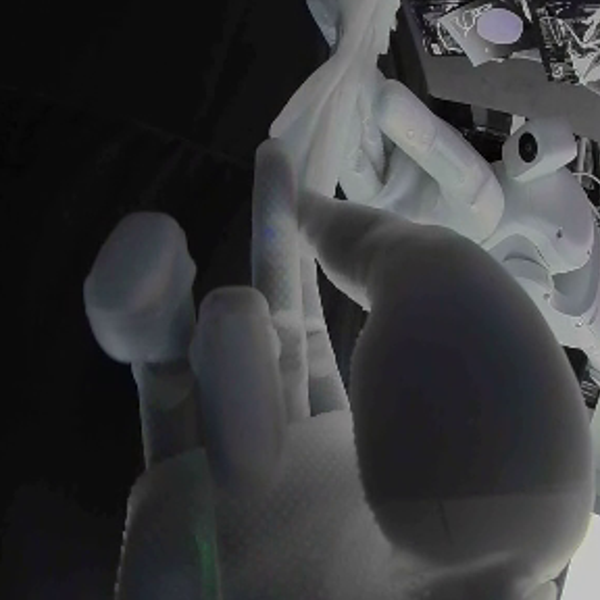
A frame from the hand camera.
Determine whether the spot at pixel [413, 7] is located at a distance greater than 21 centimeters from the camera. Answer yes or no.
Yes.
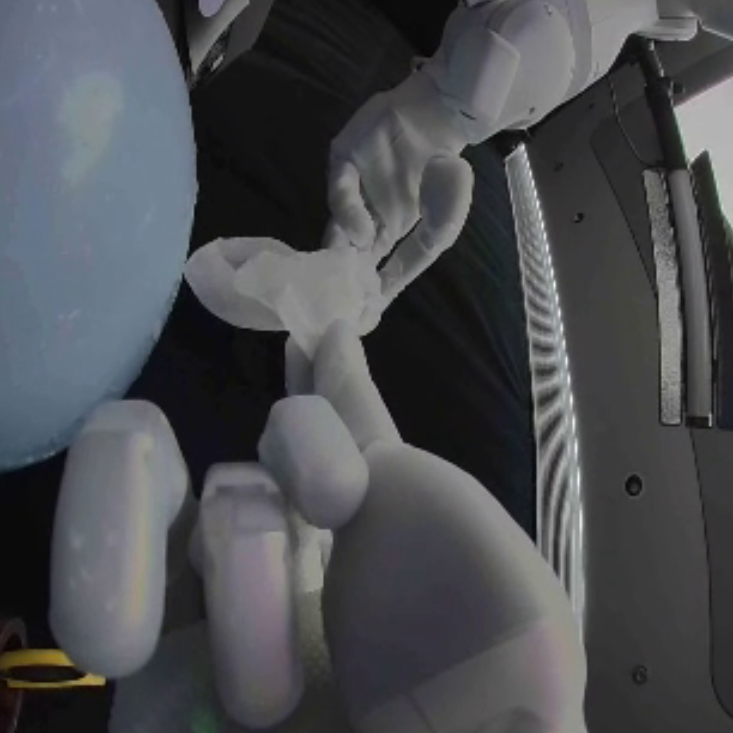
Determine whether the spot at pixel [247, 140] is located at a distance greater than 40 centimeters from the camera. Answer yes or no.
Yes.
